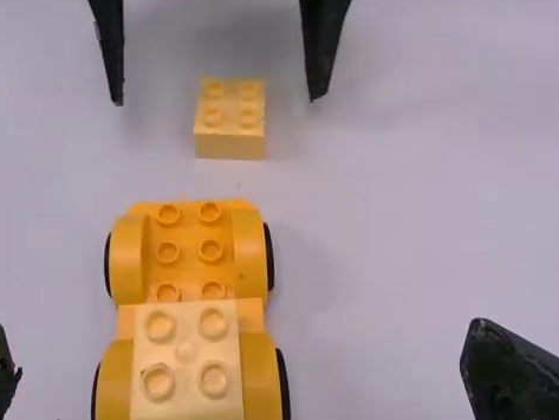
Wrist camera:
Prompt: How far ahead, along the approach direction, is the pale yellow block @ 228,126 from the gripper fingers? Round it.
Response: about 13 centimetres

